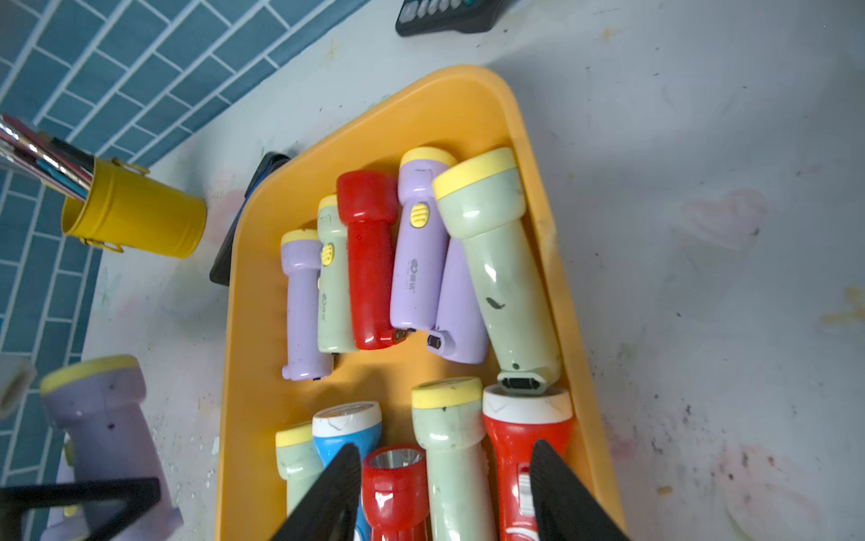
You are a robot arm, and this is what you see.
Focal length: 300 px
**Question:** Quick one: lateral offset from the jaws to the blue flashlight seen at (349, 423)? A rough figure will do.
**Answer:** About 6 centimetres to the left.

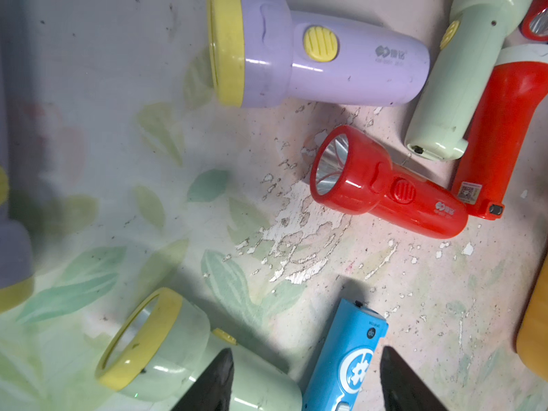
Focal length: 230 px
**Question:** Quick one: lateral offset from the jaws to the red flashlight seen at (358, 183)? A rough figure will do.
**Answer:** About 3 centimetres to the right.

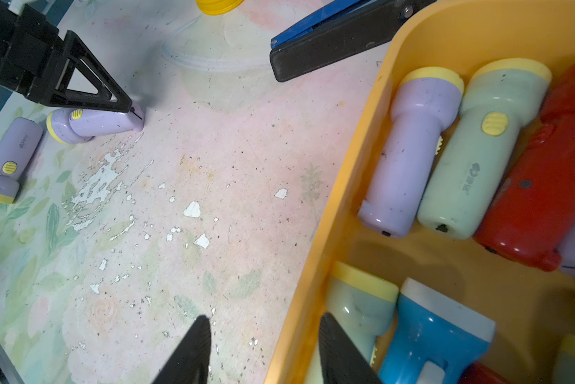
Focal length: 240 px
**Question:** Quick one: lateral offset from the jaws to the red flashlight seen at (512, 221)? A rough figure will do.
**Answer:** About 16 centimetres to the right.

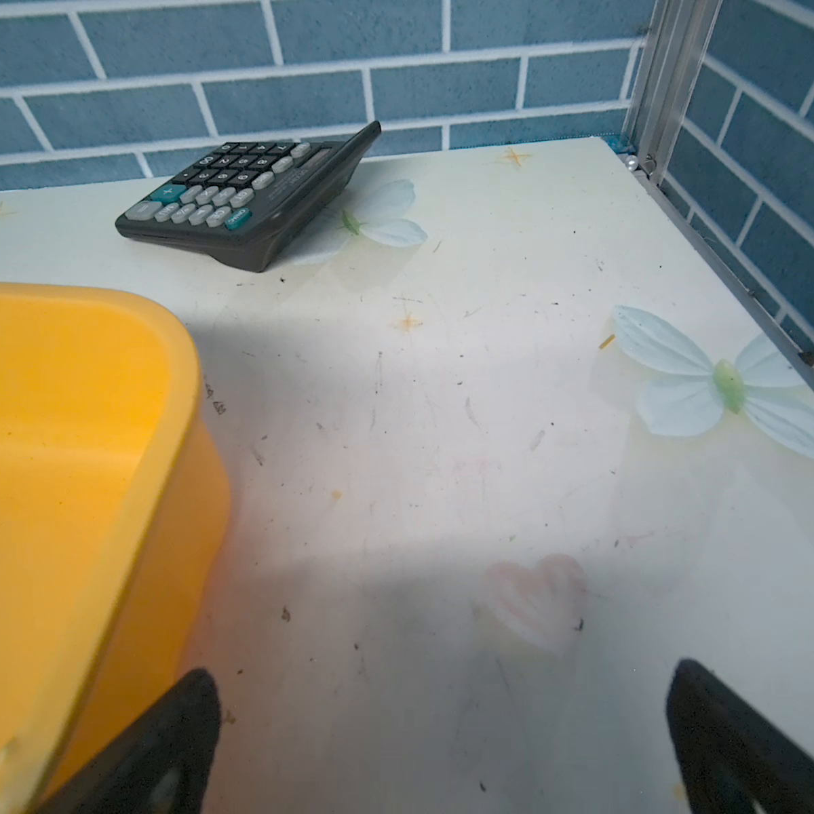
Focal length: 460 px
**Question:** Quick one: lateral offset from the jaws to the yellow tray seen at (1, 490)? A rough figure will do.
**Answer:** About 17 centimetres to the left.

